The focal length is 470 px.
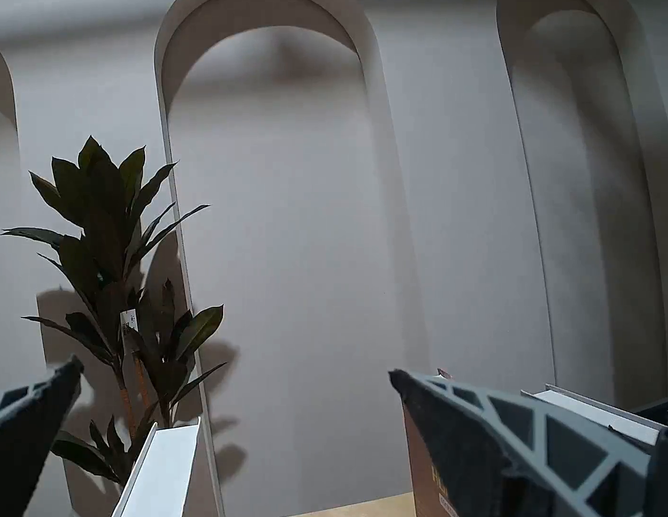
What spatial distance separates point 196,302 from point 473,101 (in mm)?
1256

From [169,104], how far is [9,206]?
708 millimetres

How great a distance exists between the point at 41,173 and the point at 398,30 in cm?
134.5

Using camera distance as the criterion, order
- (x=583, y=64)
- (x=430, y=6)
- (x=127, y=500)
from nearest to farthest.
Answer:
1. (x=127, y=500)
2. (x=430, y=6)
3. (x=583, y=64)

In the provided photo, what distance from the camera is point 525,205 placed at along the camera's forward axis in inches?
69.47

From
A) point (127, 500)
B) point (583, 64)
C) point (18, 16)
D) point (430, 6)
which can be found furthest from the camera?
point (583, 64)

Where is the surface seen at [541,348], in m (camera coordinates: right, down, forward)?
(0.771, 0.329, 1.771)

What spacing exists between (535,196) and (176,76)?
1530 mm

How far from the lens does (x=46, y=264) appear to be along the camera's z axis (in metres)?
1.360

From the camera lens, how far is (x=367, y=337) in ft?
5.938

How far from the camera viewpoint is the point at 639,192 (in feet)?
7.000

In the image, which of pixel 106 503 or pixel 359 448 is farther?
pixel 359 448

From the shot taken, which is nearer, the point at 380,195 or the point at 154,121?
the point at 154,121

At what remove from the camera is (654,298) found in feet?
7.033

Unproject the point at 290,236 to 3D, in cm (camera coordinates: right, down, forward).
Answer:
(-15.3, -8.3, 174.9)

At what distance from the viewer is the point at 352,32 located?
178.1 cm

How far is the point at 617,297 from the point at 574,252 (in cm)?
30.5

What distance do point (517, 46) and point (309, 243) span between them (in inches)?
49.22

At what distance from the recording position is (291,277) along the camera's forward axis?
1.749 meters

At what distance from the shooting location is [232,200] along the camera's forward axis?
1701 millimetres

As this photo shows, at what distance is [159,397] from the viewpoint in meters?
1.366

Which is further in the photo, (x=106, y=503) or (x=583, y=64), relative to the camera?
(x=583, y=64)

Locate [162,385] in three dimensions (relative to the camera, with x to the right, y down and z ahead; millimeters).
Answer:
(-515, 394, 1353)
